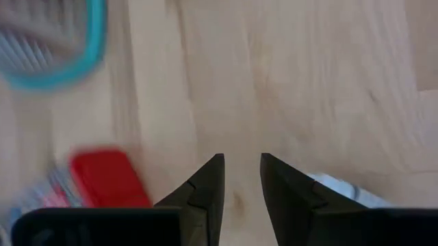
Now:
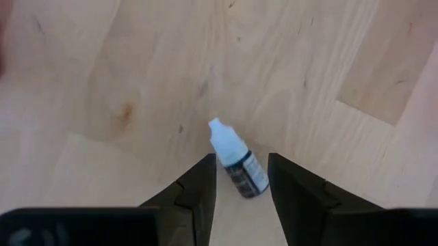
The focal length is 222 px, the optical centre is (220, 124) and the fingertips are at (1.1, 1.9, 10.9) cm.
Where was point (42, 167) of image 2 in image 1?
out of view
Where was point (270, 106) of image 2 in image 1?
[351, 135]
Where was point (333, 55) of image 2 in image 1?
[383, 56]
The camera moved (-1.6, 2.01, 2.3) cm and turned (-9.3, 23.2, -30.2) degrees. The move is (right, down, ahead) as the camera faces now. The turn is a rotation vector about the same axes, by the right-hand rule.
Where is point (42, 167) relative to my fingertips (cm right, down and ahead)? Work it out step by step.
Same point in image 1: out of view, so can't triangulate
Depth by eye ≈ 12.3 cm
Right of the camera ≈ -10.0 cm
Down from the camera ≈ 2.5 cm
Offset = (right, down, depth) − fingertips = (-10.0, 2.5, 12.3) − (1.1, 1.9, 10.9) = (-11.1, 0.6, 1.4) cm
Between the fingers? no
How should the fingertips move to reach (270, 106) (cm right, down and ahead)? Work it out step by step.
Same point in image 1: (351, 135)
Lens distortion: small
Without the rotation = (351, 135) rotated by (9.3, -23.2, 30.2) degrees = (240, 135)
Parallax in x = 240 − 270 = -30 px
Pixels from centre = 240 − 220 = 20 px
Depth = (focal length × move right − pixels from centre × move ahead) ÷ parallax = (222 × (-1.6) − 20 × 2.3) ÷ (-30) = (-355.2 − 46) ÷ (-30) = -401.2 ÷ (-30) = 13.4 cm
Right of the camera = (x − centre x) × depth ÷ focal length = (270 − 220) × 13.4 ÷ 222 = 3.0 cm
Down from the camera = (y − centre y) × depth ÷ focal length = (106 − 124) × 13.4 ÷ 222 = -1.1 cm
Offset = (right, down, depth) − fingertips = (3.0, -1.1, 13.4) − (1.1, 1.9, 10.9) = (1.9, -3.0, 2.5) cm
Between the fingers? no
